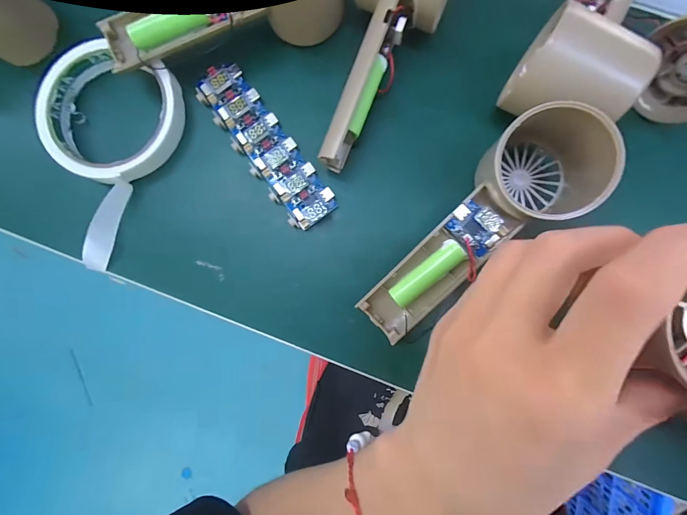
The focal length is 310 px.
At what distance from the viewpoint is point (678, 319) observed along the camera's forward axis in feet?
0.37

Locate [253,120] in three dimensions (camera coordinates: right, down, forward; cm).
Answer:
(-6.2, -9.4, 21.7)

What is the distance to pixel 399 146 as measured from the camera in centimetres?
22.3

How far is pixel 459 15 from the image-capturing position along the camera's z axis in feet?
0.73

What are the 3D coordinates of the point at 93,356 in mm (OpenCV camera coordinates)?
(-697, 276, 874)

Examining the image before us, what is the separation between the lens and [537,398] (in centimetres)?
9.9

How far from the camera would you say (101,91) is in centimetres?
23.0

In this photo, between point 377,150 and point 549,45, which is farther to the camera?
point 377,150

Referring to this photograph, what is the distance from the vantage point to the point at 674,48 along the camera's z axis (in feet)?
0.61

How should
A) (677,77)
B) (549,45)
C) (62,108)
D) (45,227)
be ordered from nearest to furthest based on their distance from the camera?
(549,45)
(677,77)
(62,108)
(45,227)

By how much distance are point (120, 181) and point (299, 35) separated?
0.16 meters

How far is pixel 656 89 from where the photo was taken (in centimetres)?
20.4

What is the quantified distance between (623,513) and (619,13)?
909 mm

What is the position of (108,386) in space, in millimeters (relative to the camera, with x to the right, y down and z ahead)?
(-744, 410, 994)

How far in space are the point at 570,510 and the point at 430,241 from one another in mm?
1004

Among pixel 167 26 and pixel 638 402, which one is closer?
pixel 638 402

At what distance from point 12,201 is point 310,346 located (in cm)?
28.4

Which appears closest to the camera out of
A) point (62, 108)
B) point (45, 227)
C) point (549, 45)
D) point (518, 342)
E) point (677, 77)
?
point (518, 342)

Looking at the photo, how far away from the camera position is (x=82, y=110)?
0.739 ft

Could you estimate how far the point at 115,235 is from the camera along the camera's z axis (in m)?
0.21

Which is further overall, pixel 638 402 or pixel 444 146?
pixel 444 146

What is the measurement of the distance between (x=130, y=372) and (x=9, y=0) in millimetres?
1097

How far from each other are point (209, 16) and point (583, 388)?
265mm
